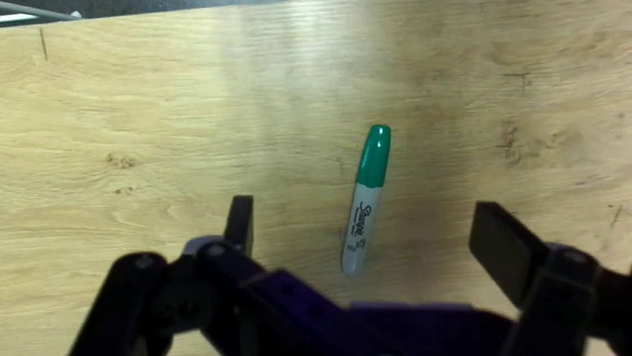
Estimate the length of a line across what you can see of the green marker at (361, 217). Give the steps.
True span: about 14.0 cm
Opposite edges: (350, 274), (381, 125)
Span in the image = sqrt((381 - 350)^2 + (274 - 125)^2) = 152 px
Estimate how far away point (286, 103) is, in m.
0.347
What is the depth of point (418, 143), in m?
0.353
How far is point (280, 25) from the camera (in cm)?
33.1
